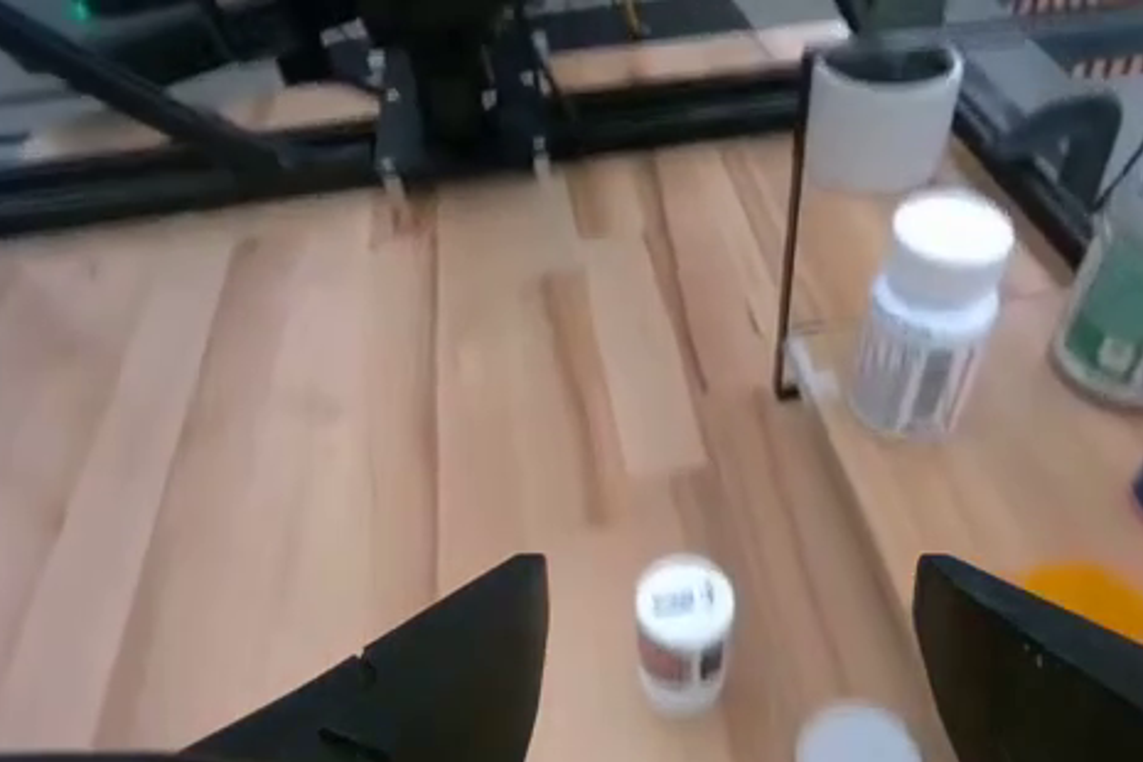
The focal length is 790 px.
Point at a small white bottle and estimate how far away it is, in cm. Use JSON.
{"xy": [684, 632], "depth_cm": 26.4}
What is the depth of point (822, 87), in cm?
51.0
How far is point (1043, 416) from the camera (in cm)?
34.8
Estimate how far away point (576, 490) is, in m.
0.388
